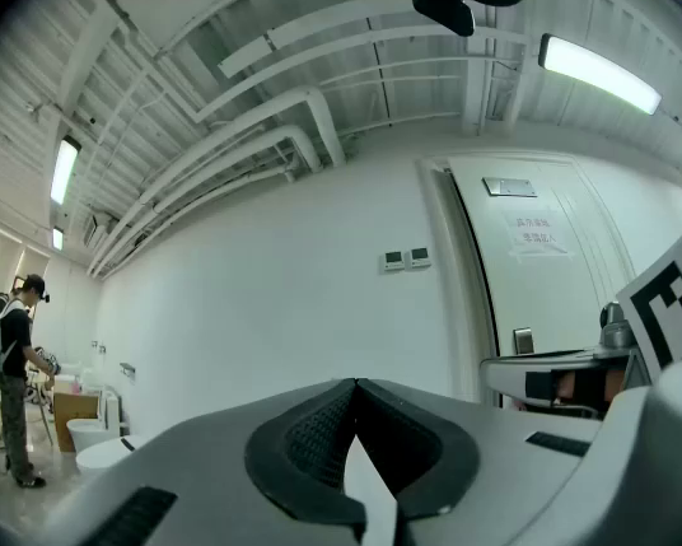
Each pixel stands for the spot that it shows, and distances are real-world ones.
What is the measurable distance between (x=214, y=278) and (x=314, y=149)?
44.23 inches

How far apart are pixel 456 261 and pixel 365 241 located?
1.417 feet

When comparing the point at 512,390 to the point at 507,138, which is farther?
the point at 507,138

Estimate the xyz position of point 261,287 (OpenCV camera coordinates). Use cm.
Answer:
(-45.0, 7.5, 104.8)

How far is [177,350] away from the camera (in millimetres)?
1129

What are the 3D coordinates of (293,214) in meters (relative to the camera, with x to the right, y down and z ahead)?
(-0.302, -0.372, 1.188)

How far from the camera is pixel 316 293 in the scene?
0.916 m

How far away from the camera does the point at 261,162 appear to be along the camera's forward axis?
1.362m

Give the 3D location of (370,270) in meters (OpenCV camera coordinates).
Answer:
(0.136, -0.012, 0.870)

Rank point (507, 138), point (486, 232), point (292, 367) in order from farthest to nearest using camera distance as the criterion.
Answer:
point (507, 138) → point (292, 367) → point (486, 232)

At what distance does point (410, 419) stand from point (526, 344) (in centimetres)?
79.0

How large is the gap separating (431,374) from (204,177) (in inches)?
74.50

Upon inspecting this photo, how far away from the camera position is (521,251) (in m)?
0.615

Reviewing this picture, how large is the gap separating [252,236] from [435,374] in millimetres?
1312

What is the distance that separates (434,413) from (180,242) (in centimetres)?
235.9

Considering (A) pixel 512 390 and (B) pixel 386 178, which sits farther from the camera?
(B) pixel 386 178

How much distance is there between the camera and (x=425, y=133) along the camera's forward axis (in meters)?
1.147

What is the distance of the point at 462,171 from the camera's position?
2.739 ft

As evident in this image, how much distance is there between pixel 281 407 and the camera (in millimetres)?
67

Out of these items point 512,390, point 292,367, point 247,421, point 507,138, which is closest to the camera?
point 247,421

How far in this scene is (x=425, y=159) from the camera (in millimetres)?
1015

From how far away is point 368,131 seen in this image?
1.315 metres

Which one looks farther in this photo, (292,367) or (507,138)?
(507,138)
